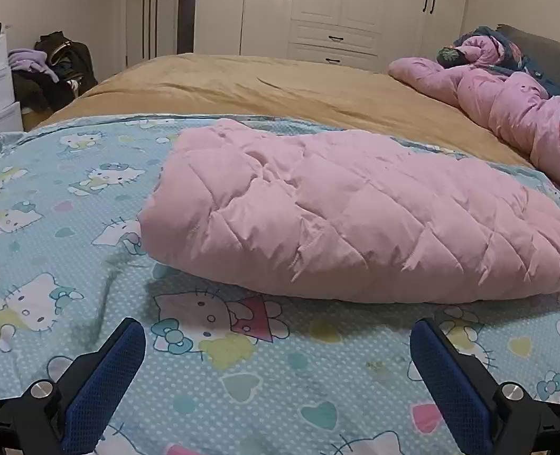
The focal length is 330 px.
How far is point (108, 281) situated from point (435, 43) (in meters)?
3.14

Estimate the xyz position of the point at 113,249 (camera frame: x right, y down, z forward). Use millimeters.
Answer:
(-184, 23, 325)

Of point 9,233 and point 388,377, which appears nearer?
point 388,377

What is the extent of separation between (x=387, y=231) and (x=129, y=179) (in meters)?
0.38

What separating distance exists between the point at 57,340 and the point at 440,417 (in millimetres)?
313

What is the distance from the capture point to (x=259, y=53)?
95.91 inches

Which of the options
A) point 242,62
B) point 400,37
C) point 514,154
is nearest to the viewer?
point 514,154

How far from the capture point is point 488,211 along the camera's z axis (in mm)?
296

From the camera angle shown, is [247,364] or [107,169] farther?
[107,169]

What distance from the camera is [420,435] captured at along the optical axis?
197 mm

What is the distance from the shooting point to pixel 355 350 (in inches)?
10.24

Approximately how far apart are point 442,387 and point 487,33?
6.203ft

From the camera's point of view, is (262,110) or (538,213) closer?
(538,213)

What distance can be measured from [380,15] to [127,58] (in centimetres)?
252.7

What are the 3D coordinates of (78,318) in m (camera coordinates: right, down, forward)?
(-0.167, 0.075, 0.225)

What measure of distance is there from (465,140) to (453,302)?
79.7 centimetres

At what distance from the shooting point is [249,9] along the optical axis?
7.210ft

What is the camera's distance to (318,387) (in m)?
0.23

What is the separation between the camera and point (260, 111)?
2.525ft

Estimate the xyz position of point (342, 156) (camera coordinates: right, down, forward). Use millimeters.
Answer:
(65, -74, 330)

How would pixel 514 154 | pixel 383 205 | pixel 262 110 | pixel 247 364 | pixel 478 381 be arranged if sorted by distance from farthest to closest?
pixel 514 154 → pixel 262 110 → pixel 383 205 → pixel 247 364 → pixel 478 381

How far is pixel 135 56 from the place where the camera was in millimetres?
2767

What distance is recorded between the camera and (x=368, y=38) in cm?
237.7
